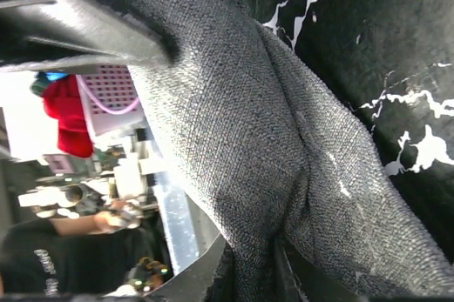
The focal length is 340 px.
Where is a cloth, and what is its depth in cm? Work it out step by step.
Position in the image: (62, 100)
Opposite edges: (57, 80), (75, 155)
Apparent size = √((75 - 57)² + (155 - 80)²) = 77 px
True size ≈ 13.7 cm
Distance = focal length · true size / apparent size = 340 · 13.7 / 77 = 60.5 cm
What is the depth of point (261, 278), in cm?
12.5
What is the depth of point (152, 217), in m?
1.152
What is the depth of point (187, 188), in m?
0.121
